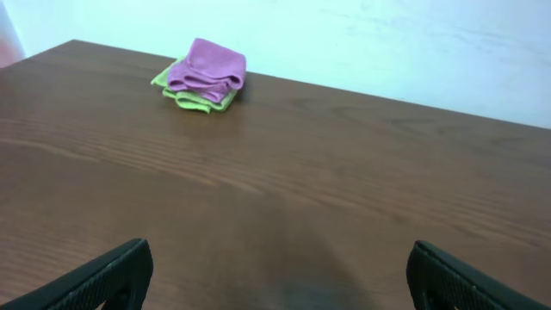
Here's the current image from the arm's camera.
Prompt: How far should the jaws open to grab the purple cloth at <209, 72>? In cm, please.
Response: I'd estimate 10.5 centimeters.

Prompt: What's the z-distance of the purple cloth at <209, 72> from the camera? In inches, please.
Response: Roughly 17.7 inches.

